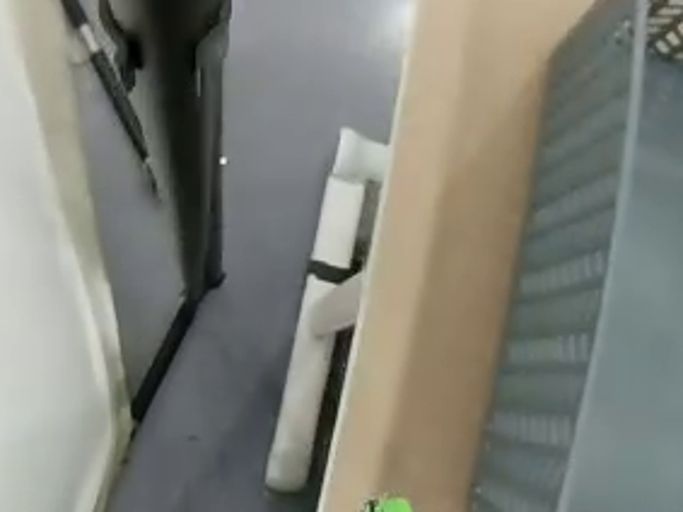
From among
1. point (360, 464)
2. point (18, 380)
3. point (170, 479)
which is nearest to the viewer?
point (360, 464)

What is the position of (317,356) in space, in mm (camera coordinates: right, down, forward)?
(-33, 143, 1256)

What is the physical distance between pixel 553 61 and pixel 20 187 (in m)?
0.721

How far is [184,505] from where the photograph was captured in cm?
124.5

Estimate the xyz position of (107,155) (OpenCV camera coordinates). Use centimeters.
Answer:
(-35.6, -15.6, 130.7)

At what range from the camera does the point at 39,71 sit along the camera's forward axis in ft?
4.092

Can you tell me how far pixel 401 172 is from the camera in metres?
0.454

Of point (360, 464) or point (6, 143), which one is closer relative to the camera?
point (360, 464)

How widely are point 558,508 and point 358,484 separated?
0.135 meters

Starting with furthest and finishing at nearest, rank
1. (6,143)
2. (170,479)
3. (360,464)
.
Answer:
(170,479)
(6,143)
(360,464)

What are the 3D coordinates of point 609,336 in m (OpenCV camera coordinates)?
(0.146, 0.042, 0.462)

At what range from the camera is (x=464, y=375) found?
17.61 inches

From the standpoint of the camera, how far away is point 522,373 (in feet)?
1.337

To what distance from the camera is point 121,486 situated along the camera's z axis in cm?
123.3

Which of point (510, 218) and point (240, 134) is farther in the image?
point (240, 134)

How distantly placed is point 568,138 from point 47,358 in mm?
665

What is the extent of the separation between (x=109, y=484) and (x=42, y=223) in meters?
0.411

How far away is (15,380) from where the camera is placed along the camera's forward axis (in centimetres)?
76.3

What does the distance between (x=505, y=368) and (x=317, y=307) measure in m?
0.852

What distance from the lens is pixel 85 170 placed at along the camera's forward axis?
1.261 meters

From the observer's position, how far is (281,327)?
1303 millimetres

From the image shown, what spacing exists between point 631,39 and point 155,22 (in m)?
0.241

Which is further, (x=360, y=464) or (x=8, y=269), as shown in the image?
(x=8, y=269)
